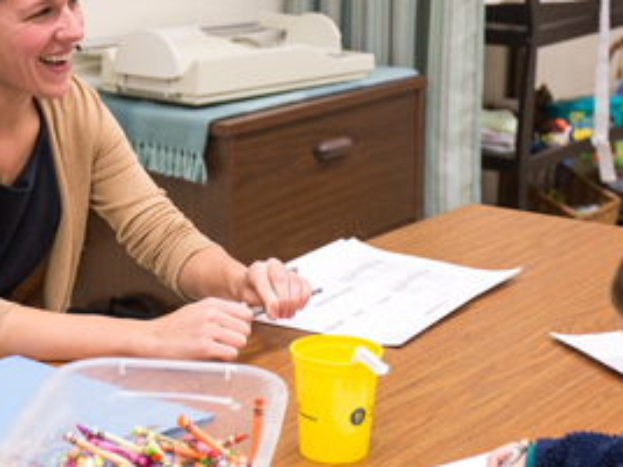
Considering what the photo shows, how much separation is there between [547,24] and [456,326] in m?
1.99

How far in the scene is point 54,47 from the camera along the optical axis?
1.66 m

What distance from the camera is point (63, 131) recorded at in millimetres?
1771

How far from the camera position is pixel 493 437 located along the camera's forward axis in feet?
4.03

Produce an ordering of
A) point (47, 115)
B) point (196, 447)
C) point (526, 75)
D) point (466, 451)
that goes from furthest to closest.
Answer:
point (526, 75) → point (47, 115) → point (466, 451) → point (196, 447)

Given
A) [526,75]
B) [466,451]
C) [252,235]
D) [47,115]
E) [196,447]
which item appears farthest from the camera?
[526,75]

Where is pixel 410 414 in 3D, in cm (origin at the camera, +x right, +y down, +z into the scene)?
(10, 18, 128)

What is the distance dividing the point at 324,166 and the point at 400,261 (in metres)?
1.06

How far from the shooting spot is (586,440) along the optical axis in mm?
1085

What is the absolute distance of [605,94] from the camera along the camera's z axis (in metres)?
3.49

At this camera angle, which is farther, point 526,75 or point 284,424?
point 526,75

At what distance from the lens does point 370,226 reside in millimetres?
3023

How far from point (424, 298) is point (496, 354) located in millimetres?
182

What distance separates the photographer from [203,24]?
321cm

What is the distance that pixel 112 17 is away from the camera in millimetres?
2929

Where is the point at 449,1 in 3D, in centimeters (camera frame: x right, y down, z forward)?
(34, -58, 315)

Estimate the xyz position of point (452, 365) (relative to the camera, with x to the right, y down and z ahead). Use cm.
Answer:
(16, 15, 142)

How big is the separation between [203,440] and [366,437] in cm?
20

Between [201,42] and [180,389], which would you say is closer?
[180,389]

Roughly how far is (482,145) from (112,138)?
1781 mm

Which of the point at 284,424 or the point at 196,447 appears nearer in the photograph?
the point at 196,447

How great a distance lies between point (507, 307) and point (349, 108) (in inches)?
51.9

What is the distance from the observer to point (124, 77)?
8.84 ft
